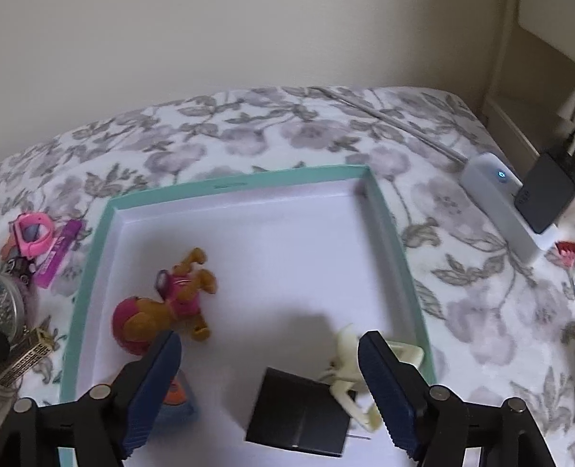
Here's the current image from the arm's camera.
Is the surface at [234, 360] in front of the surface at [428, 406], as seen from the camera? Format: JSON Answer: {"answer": false}
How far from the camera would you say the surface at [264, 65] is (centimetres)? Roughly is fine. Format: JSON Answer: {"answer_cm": 38}
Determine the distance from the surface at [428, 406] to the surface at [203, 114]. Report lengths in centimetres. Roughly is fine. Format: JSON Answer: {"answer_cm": 39}
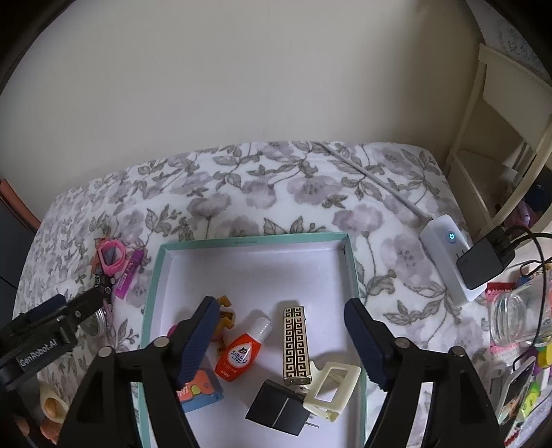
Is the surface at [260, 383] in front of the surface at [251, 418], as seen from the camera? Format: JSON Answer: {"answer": false}
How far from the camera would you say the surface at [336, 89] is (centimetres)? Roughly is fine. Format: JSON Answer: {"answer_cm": 29}
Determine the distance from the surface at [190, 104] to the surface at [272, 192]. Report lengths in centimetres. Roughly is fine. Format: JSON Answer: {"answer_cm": 25}
